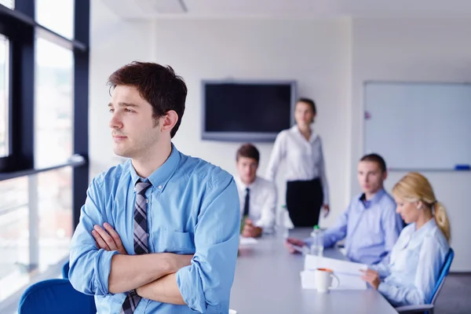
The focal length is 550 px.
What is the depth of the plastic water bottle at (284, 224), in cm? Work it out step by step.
Opposite edges: (284, 205), (284, 239)
True span ≈ 26.5 cm
Apparent span = 239 - 205 = 34 px
Depth = focal length × true span / apparent span = 550 × 26.5 / 34 = 428.7 cm
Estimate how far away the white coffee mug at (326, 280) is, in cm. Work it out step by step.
Opposite edges: (315, 280), (339, 280)
True span ≈ 11.2 cm
Apparent span = 339 - 315 = 24 px
Depth = focal length × true span / apparent span = 550 × 11.2 / 24 = 256.7 cm
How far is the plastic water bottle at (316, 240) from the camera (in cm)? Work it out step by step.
Opposite edges: (317, 225), (316, 255)
True span ≈ 19.4 cm
Apparent span = √((317 - 316)² + (255 - 225)²) = 30 px
Depth = focal length × true span / apparent span = 550 × 19.4 / 30 = 355.7 cm
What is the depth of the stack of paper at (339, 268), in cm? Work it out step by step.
Opposite edges: (300, 281), (366, 283)
True span ≈ 31.3 cm
Apparent span = √((366 - 300)² + (283 - 281)²) = 66 px
Depth = focal length × true span / apparent span = 550 × 31.3 / 66 = 260.8 cm
